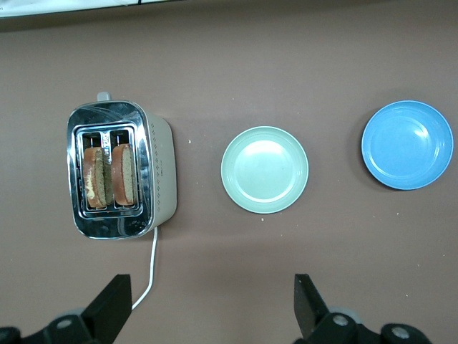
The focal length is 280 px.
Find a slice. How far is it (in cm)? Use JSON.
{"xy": [122, 155], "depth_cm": 45.5}
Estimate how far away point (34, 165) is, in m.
0.690
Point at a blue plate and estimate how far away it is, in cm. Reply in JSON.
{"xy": [408, 137], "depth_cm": 62.1}
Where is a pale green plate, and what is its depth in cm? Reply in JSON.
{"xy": [265, 165], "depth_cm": 64.6}
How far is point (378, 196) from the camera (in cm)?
63.8
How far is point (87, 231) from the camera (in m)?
0.496
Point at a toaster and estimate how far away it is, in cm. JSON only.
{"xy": [107, 123], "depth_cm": 48.6}
